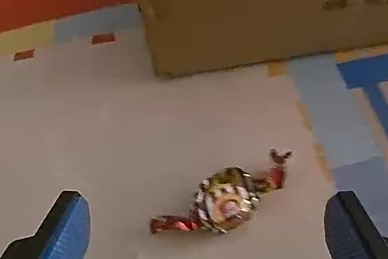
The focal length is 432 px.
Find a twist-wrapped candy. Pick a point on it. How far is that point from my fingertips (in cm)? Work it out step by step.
Where the fingertips would meet: at (205, 199), depth ≈ 13.1 cm
Twist-wrapped candy: at (226, 207), depth ≈ 15.9 cm
Ahead = object depth - fingertip depth = 15.9 - 13.1 = 2.8 cm
Right of the fingertips ≈ 0.8 cm
Down from the fingertips ≈ 1.1 cm
Distance = √(ahead² + right² + down²) = √(2.8² + 0.8² + 1.1²) = 3.1 cm
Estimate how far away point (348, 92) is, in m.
0.206
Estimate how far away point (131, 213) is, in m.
0.175
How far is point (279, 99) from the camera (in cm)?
20.7
